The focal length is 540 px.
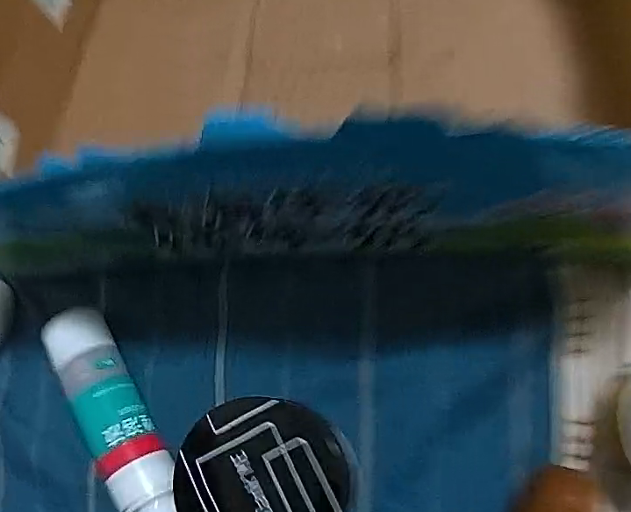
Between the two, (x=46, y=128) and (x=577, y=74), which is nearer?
(x=577, y=74)

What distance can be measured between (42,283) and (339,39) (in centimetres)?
21.7

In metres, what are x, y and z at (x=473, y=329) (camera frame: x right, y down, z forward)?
(0.071, 0.031, 0.234)

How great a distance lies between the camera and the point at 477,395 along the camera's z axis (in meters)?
0.224

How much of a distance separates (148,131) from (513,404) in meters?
0.244

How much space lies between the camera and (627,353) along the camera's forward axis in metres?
0.219

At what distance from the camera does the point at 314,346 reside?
0.801ft

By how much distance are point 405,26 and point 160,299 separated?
0.674 feet

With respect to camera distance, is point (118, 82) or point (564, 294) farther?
point (118, 82)

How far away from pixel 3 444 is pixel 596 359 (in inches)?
12.38

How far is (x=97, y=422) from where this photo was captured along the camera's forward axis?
23.3 centimetres

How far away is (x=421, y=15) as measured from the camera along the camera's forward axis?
29.8 centimetres

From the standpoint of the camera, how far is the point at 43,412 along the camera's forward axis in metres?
0.258

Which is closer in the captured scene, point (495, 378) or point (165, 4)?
point (495, 378)

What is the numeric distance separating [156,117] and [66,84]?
3.51 inches

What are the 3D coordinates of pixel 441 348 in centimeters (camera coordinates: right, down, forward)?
(5.6, 4.0, 23.4)

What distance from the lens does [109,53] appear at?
1.090 feet

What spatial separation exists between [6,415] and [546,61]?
0.362m

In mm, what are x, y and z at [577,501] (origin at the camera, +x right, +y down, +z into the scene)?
(110, 97, 189)

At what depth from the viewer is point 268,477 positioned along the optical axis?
0.224 meters

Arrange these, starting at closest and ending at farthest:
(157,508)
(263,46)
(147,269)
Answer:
(157,508), (147,269), (263,46)

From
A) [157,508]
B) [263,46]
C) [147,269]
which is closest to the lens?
[157,508]

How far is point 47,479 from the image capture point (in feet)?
0.805
